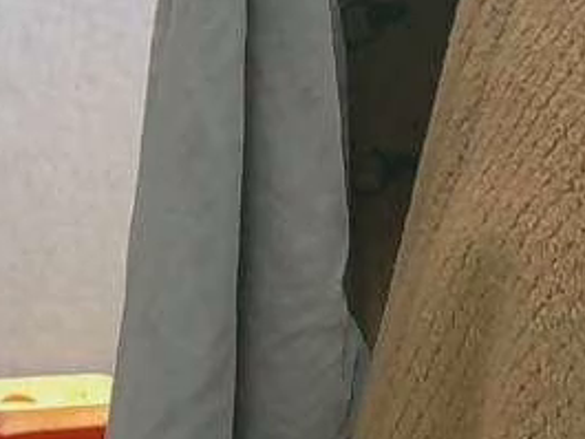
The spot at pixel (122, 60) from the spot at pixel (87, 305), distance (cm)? 45.6 cm
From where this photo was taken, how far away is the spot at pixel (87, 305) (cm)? 163.7 cm
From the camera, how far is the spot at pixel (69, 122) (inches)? 64.3 in
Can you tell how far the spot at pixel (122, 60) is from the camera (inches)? 66.1 in
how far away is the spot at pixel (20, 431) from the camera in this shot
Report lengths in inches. 53.1 in
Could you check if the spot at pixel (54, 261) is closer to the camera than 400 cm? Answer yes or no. Yes
